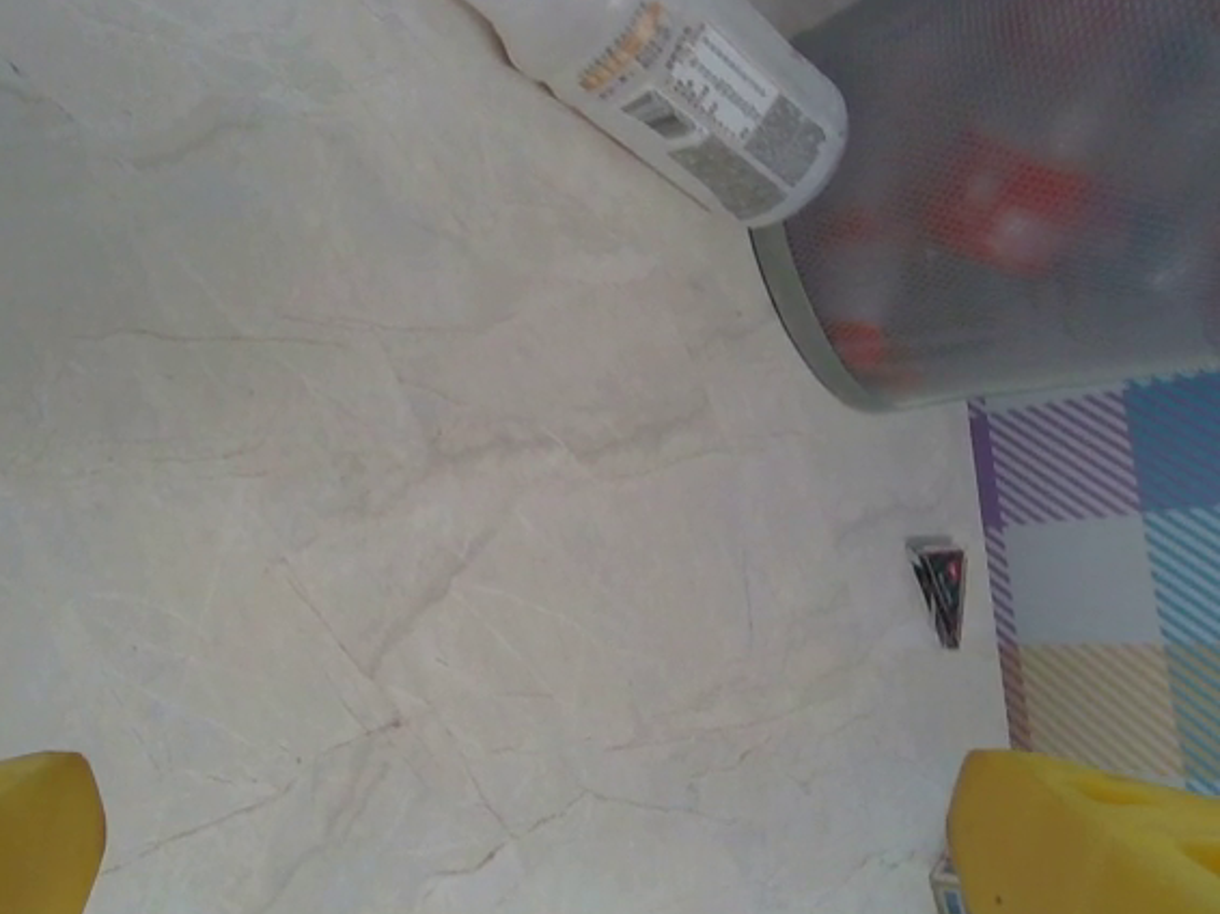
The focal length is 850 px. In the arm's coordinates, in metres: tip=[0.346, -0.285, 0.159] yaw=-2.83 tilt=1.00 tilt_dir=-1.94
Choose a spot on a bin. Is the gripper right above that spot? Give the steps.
Bin: pixel (1005, 199)
Going straight down, the gripper lands at: (94, 750)
Error right in the image ≈ 0.274 m
Error up in the image ≈ 0.202 m
Image right, in the arm's axes = (cos(yaw), sin(yaw)) = (cos(-2.83), sin(-2.83)) = (-0.952, -0.307)
Image up, in the arm's axes = (-sin(yaw), cos(yaw)) = (0.307, -0.952)
Move = error right × image right + error up × image up = 0.274 × (-0.952, -0.307) + 0.202 × (0.307, -0.952) = (-0.199, -0.276) m
Target = tip + move = (0.346, -0.285) + (-0.199, -0.276) = (0.147, -0.561) m
Distance to move = √((-0.199)² + (-0.276)²) = 0.340 m
Lined up (within 0.02 m)? 0.340 ≥ 0.02, so no
